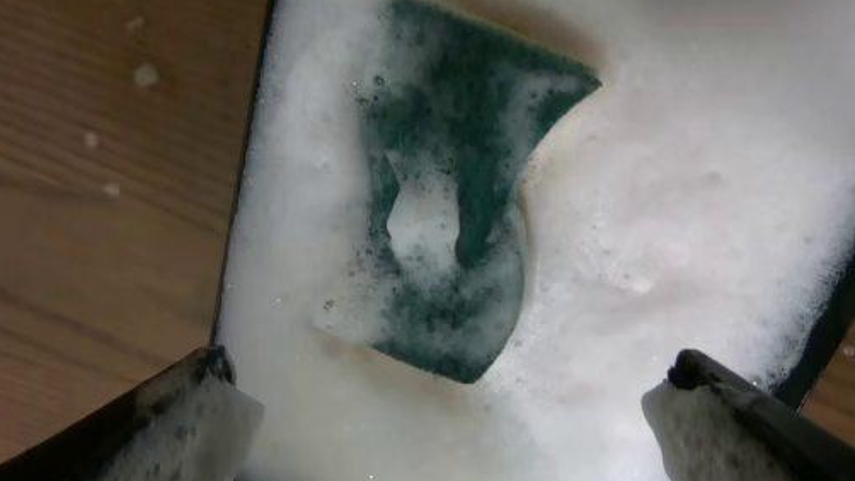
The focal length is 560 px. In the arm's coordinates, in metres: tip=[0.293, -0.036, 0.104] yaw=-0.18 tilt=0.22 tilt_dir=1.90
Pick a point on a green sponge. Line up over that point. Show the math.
Green sponge: at (467, 92)
Where the gripper would land: (478, 207)
Offset right in the picture ~ -0.004 m
Offset up in the picture ~ 0.038 m
Picture right, in the arm's axes = (cos(yaw), sin(yaw)) = (cos(-0.18), sin(-0.18)) = (0.984, -0.179)
Picture up, in the arm's axes = (-sin(yaw), cos(yaw)) = (0.179, 0.984)
Move = offset right * picture right + offset up * picture up = -0.004 * (0.984, -0.179) + 0.038 * (0.179, 0.984) = (0.003, 0.038) m
New position = tip + move = (0.293, -0.036) + (0.003, 0.038) = (0.296, 0.002) m
Length of the move = sqrt(0.003**2 + 0.038**2) = 0.038 m
Lined up to begin with (within 0.02 m)? 0.038 >= 0.02, so no
